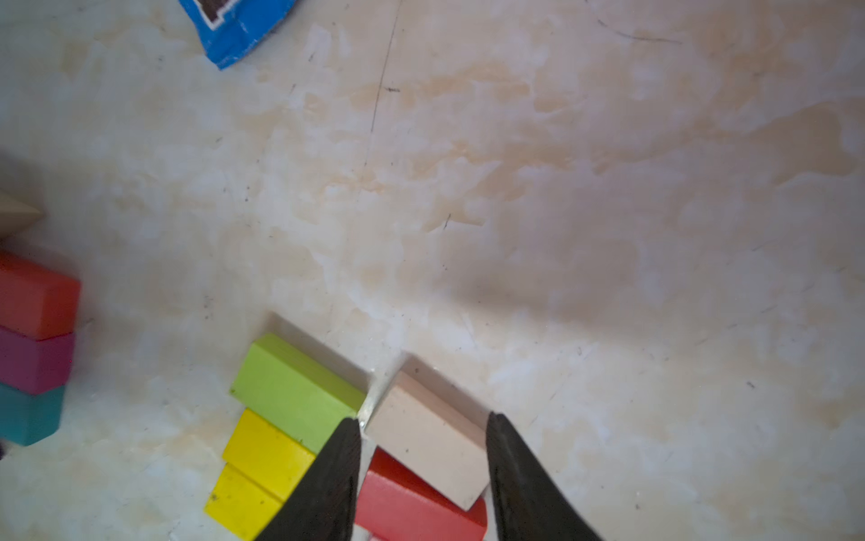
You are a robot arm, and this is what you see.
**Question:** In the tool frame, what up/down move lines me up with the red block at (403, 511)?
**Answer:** Down by 7.8 cm.

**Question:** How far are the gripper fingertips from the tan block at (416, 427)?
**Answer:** 5.3 cm.

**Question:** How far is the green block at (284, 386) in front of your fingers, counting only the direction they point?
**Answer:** 4.3 cm.

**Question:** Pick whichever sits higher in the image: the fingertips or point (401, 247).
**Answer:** Point (401, 247).

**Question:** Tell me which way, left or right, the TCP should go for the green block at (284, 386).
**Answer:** Left.

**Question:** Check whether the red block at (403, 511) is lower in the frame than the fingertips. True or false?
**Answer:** True.

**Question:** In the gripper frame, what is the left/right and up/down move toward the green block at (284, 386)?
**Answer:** Left by 6.8 cm / down by 2.9 cm.

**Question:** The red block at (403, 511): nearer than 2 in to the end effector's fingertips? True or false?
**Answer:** False.

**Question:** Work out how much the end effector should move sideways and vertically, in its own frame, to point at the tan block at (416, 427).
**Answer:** Left by 0.4 cm / down by 4.2 cm.

